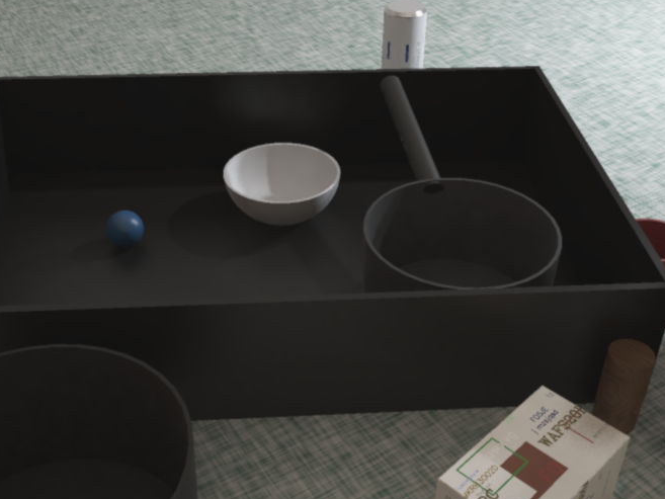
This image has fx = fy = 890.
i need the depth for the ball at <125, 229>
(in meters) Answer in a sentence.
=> The camera is 0.878m from the ball at <125, 229>.
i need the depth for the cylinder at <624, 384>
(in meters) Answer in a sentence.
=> The camera is 0.677m from the cylinder at <624, 384>.
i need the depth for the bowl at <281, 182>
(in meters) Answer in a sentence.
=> The camera is 0.986m from the bowl at <281, 182>.
